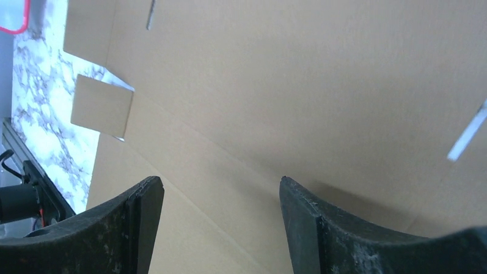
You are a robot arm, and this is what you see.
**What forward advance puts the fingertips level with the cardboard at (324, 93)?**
4.4 centimeters

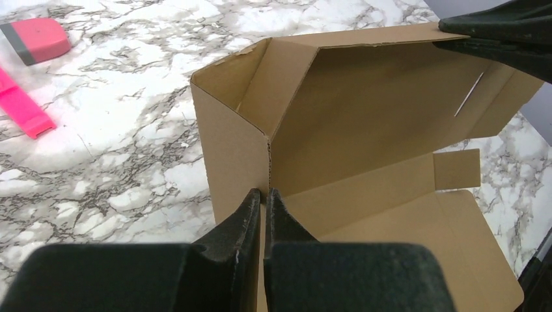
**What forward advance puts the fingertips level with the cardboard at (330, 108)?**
10.4 centimeters

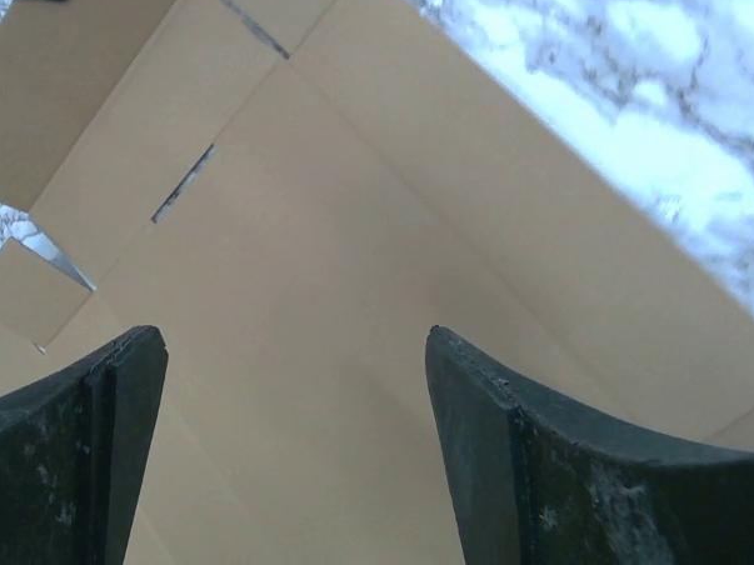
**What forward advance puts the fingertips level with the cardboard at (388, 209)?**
11.5 centimeters

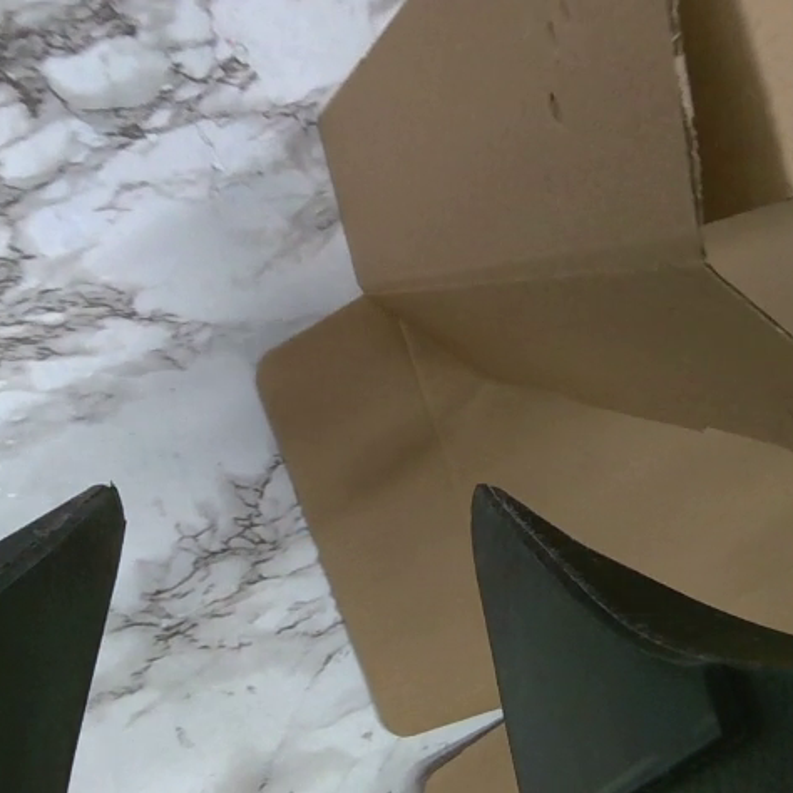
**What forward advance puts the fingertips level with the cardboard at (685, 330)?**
1.0 centimeters

